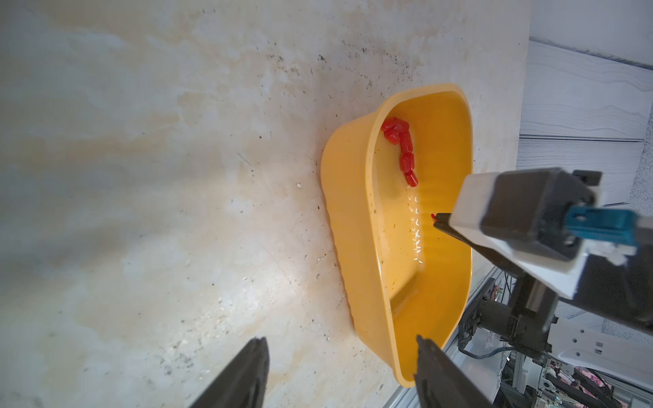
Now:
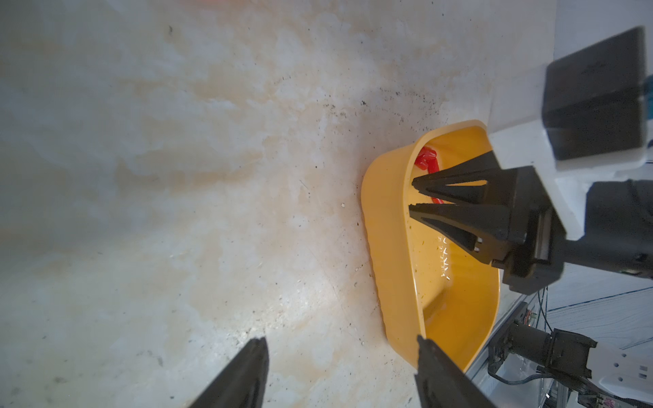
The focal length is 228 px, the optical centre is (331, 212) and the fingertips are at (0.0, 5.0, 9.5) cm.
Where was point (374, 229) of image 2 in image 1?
[336, 215]
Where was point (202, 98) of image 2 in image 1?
[66, 26]
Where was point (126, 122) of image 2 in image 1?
out of view
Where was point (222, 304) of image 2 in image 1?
[134, 316]
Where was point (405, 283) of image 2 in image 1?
[371, 277]
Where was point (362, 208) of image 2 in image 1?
[323, 189]
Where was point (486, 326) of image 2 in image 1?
[459, 309]
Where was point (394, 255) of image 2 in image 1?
[358, 243]
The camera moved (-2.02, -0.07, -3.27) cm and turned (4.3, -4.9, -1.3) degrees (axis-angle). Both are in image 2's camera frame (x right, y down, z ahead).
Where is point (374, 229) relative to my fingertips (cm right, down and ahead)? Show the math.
Same point in image 1: (336, 215)
Lens distortion: small
Corrected for the turn = (336, 215) rotated by (-4.3, 4.9, 1.3) degrees = (355, 233)
Parallax in x = 355 − 374 = -19 px
Pixels from centre = 355 − 331 = 24 px
Depth = (focal length × move right − pixels from centre × move ahead) ÷ parallax = (228 × (-2.02) − 24 × (-3.27)) ÷ (-19) = (-460.56 − (-78.48)) ÷ (-19) = -382.08 ÷ (-19) = 20.1 cm
Right of the camera = (x − centre x) × depth ÷ focal length = (374 − 331) × 20.1 ÷ 228 = 3.8 cm
Down from the camera = (y − centre y) × depth ÷ focal length = (229 − 212) × 20.1 ÷ 228 = 1.5 cm
From the fingertips = (right, down, depth) − fingertips = (3.8, 1.5, 20.1) − (0.0, 5.0, 9.5) = (3.8, -3.5, 10.6) cm
Between the fingers? no
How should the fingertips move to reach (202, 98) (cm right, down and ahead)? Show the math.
Same point in image 1: (66, 26)
Lens distortion: small
Corrected for the turn = (66, 26) rotated by (-4.3, 4.9, 1.3) degrees = (123, 62)
Parallax in x = 123 − 202 = -79 px
Pixels from centre = 123 − 331 = -208 px
Depth = (focal length × move right − pixels from centre × move ahead) ÷ parallax = (228 × (-2.02) − (-208) × (-3.27)) ÷ (-79) = (-460.56 − 680.16) ÷ (-79) = -1140.72 ÷ (-79) = 14.4 cm
Right of the camera ≈ -8.2 cm
Down from the camera ≈ -6.8 cm
From the fingertips = (right, down, depth) − fingertips = (-8.2, -6.8, 14.4) − (0.0, 5.0, 9.5) = (-8.2, -11.8, 4.9) cm
Between the fingers? no
